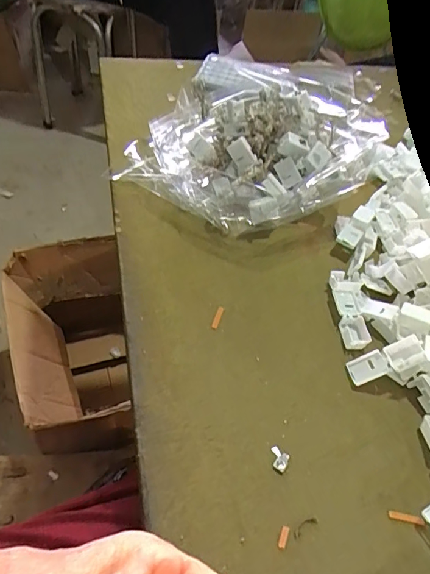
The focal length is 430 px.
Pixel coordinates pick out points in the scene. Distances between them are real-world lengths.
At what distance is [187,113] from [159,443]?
364 mm

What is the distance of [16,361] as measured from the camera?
72.7 cm

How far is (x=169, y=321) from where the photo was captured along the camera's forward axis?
13.59 inches

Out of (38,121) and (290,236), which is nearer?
(290,236)

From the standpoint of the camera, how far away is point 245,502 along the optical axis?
0.864 feet

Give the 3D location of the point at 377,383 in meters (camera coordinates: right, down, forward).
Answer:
(0.123, 0.073, 0.328)

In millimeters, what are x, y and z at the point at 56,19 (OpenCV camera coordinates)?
(-546, -921, 1491)

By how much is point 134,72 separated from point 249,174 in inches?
11.03

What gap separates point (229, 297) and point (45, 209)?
1.248 m

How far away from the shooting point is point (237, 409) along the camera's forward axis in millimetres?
301

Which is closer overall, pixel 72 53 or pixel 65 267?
pixel 65 267

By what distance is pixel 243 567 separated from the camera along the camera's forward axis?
242mm

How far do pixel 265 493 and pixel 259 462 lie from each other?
1.9 centimetres

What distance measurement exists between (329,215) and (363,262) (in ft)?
0.250

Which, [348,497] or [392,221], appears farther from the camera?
[392,221]

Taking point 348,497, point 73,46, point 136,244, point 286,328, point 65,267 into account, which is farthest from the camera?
point 73,46

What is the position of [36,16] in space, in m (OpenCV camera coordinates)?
(-0.617, -0.933, 1.496)

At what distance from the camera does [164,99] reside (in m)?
0.608

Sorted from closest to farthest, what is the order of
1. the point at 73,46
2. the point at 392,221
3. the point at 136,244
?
the point at 136,244, the point at 392,221, the point at 73,46

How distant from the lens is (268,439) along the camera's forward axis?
0.953ft

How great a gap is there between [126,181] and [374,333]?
0.283m

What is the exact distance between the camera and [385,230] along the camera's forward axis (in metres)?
0.428

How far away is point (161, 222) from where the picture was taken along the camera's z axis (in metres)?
0.416
